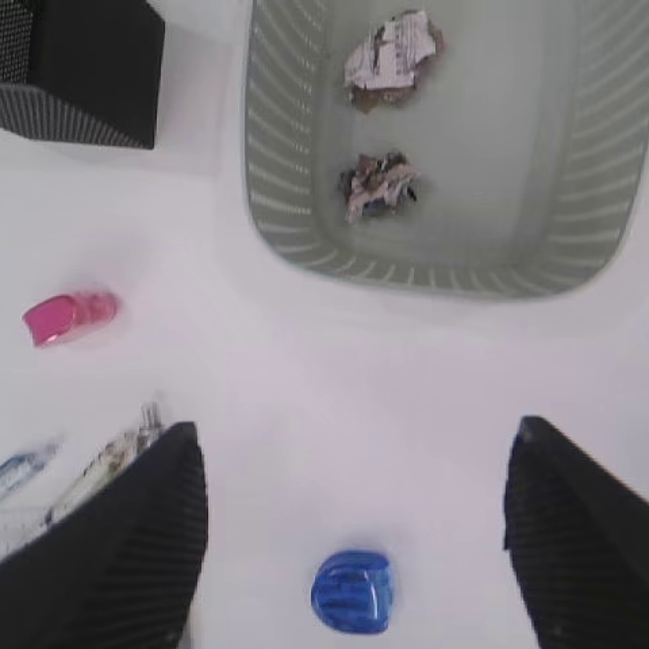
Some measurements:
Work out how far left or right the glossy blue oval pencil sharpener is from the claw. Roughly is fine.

About 3 millimetres right.

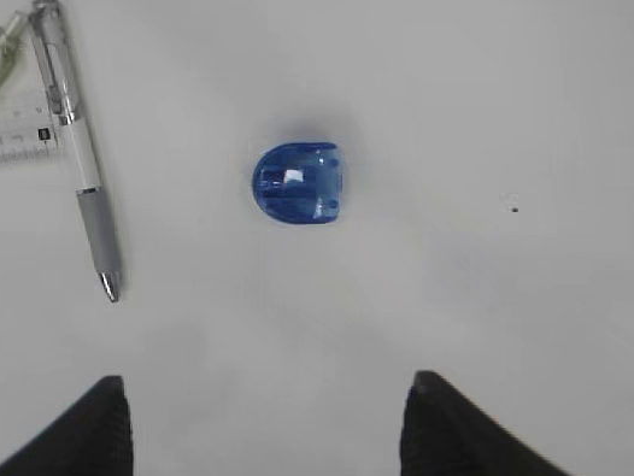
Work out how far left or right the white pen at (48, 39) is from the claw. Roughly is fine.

About 90 millimetres left.

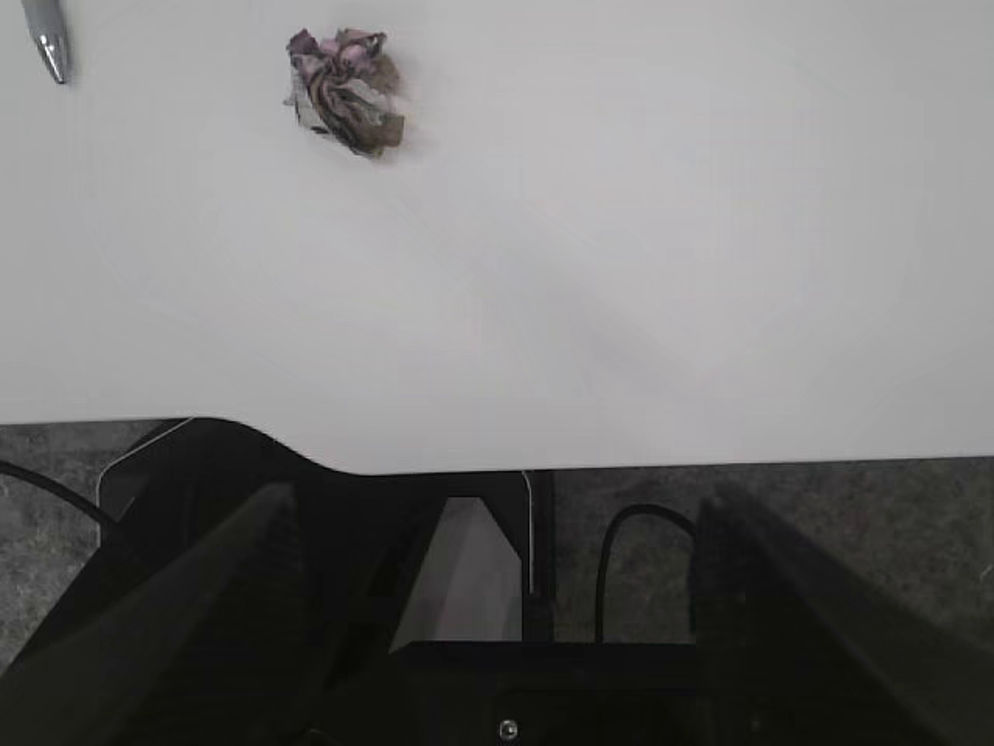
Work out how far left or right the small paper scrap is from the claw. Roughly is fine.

About 46 millimetres left.

